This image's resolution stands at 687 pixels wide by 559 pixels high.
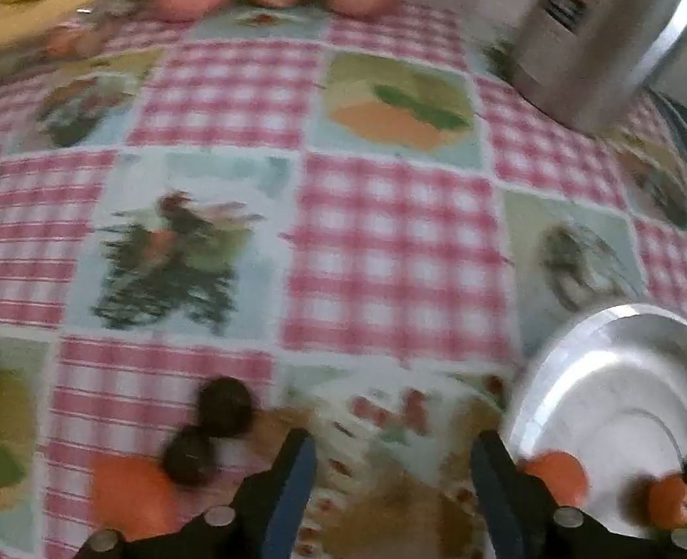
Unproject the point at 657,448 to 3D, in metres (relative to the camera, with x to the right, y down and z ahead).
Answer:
(0.198, 0.103, 0.186)

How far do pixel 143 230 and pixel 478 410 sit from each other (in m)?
0.206

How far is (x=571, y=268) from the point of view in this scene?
0.764 ft

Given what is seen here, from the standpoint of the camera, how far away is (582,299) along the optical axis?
22.4cm

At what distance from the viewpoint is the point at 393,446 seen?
0.585ft

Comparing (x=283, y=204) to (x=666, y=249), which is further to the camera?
(x=666, y=249)

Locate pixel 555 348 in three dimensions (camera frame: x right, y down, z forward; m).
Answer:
(0.100, 0.031, 0.172)

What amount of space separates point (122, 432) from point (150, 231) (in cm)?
10.9

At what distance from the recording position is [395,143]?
0.255 metres

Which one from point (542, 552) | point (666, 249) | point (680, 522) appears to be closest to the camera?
point (542, 552)

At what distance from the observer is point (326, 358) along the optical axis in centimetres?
19.3

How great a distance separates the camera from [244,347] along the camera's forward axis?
191 mm

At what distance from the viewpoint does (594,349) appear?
0.649 ft

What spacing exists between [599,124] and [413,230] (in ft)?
0.723

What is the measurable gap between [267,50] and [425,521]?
335 mm

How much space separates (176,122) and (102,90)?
3.62 inches

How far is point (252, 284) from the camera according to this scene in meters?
0.205

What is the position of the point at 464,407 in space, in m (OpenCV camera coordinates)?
(0.060, 0.063, 0.189)

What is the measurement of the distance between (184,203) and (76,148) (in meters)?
0.110

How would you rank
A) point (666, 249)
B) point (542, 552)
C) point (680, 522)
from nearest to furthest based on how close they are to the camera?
point (542, 552) → point (680, 522) → point (666, 249)

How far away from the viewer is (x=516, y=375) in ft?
0.654

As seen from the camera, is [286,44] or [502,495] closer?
[502,495]
